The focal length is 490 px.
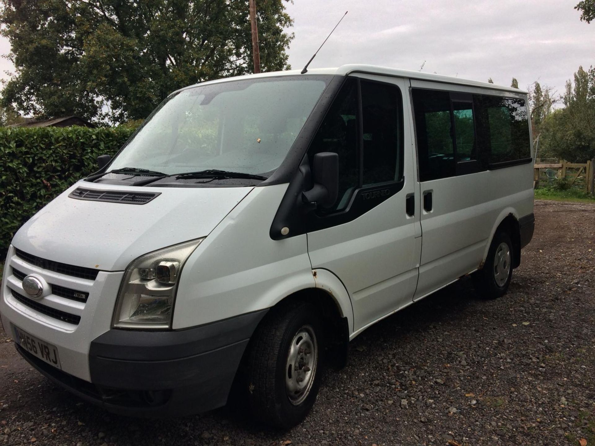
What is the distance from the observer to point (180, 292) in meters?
2.33

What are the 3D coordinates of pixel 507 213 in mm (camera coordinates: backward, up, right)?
(-5340, 103, 2295)

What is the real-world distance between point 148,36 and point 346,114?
2362cm

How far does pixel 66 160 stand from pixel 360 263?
604cm

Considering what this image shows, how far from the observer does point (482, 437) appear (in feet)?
9.59

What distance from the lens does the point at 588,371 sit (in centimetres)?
374

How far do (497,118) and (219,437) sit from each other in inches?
166

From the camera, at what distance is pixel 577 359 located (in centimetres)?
395

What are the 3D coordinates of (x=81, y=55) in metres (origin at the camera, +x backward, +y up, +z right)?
(-24.45, 8.38, -10.83)

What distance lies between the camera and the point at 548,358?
397 centimetres

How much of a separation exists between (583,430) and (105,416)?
295cm

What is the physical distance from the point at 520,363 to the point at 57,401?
3.43 m

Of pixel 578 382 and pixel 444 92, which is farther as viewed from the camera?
pixel 444 92

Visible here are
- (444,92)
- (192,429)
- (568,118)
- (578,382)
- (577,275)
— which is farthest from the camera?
(568,118)

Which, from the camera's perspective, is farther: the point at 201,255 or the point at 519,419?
the point at 519,419

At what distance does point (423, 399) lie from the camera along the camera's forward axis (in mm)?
3369

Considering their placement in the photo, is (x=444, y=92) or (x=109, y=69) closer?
(x=444, y=92)

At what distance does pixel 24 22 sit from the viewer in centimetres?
2389

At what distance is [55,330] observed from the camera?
2512mm

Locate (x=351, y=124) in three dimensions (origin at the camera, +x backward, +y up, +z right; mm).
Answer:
(-3229, 648, 359)

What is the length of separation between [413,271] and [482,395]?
1.02 m

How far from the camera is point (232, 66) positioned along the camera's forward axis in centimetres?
2470

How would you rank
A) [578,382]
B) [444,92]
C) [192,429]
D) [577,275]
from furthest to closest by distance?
[577,275], [444,92], [578,382], [192,429]
